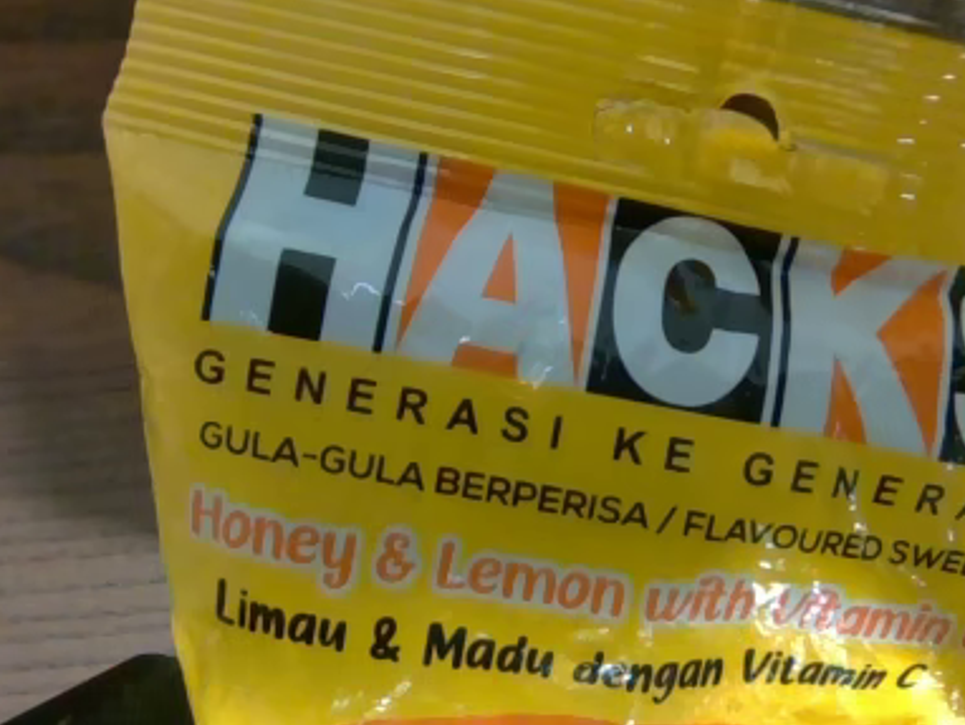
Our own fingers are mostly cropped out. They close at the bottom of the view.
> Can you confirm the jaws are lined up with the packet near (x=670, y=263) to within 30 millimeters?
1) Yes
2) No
2)
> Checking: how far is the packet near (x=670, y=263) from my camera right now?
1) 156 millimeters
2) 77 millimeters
2)
